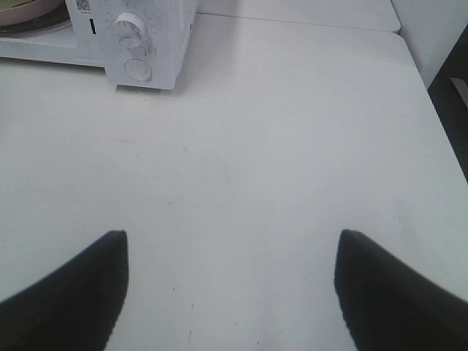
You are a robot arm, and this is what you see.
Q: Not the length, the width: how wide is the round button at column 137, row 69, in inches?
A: 1.4 inches
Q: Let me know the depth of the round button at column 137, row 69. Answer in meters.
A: 0.493 meters
